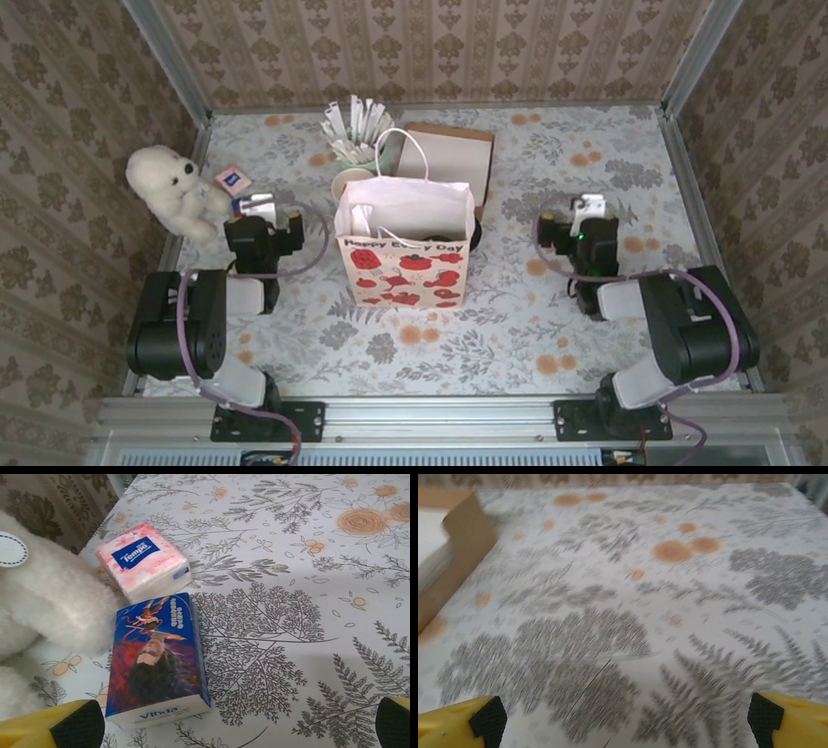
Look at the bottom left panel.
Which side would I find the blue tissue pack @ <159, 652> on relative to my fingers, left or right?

Left!

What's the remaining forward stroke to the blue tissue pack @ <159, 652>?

About 64 mm, forward only.

